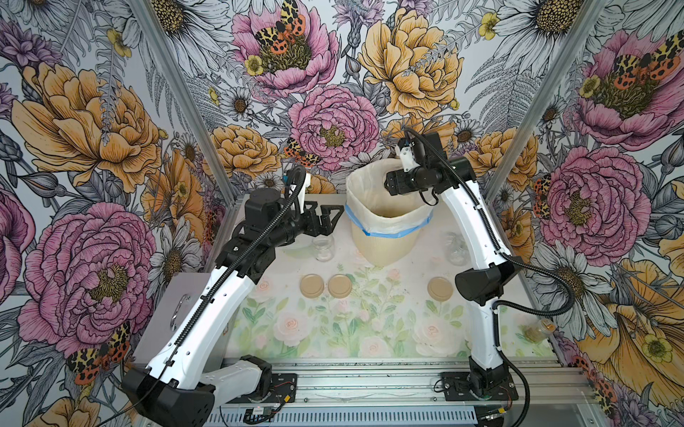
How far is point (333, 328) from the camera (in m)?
0.863
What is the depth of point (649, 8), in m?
0.604
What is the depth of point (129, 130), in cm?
69.3
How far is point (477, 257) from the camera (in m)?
0.549
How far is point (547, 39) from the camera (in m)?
0.803
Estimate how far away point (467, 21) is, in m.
0.769
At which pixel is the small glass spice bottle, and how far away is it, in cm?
(539, 330), 78.9 cm
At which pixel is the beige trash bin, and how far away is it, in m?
(377, 250), 0.849 m
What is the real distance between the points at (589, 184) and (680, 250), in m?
0.256
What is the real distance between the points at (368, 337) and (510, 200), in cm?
80.5
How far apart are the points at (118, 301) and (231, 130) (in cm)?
65.8
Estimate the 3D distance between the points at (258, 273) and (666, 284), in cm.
85.1
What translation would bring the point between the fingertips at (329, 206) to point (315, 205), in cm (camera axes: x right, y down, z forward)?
-3.9, -0.3, 2.5
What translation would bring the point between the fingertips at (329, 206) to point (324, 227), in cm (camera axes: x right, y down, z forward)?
-0.4, 5.1, -8.5
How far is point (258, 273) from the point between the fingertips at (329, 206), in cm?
25.8
